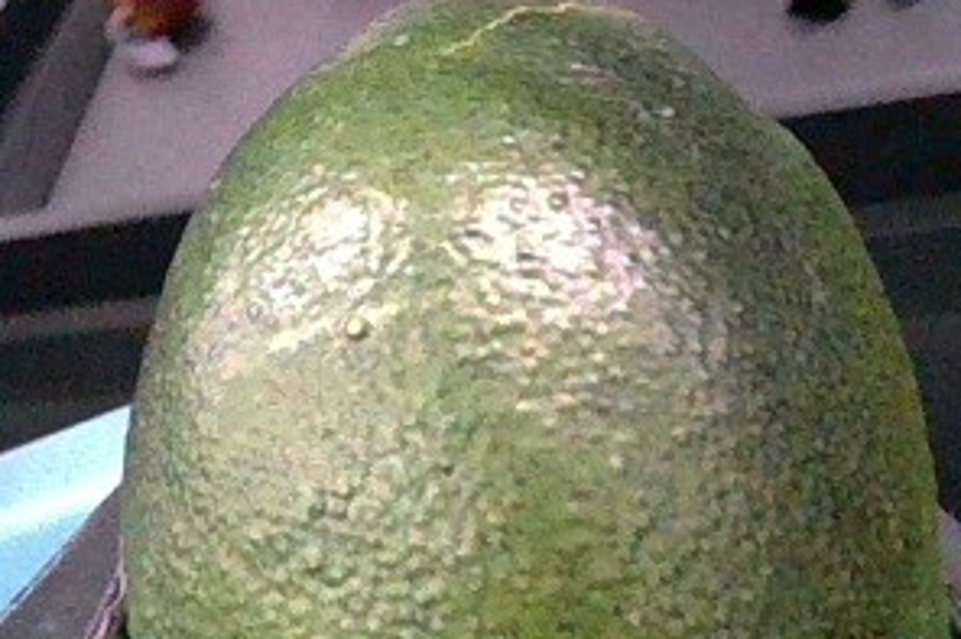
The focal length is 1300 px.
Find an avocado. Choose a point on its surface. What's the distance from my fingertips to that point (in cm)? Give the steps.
Where the fingertips would meet: pixel (514, 520), depth ≈ 10.0 cm
Avocado: pixel (537, 595), depth ≈ 6.4 cm
Forward = object depth - fingertip depth = 6.4 - 10.0 = -3.6 cm
Right of the fingertips ≈ -0.2 cm
Down from the fingertips ≈ -0.4 cm
Straight-line distance = sqrt(forward^2 + right^2 + down^2) = sqrt((-3.6)^2 + (-0.2)^2 + (-0.4)^2) = 3.6 cm
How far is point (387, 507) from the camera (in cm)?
6.6
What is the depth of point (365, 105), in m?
0.078
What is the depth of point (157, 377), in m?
0.079
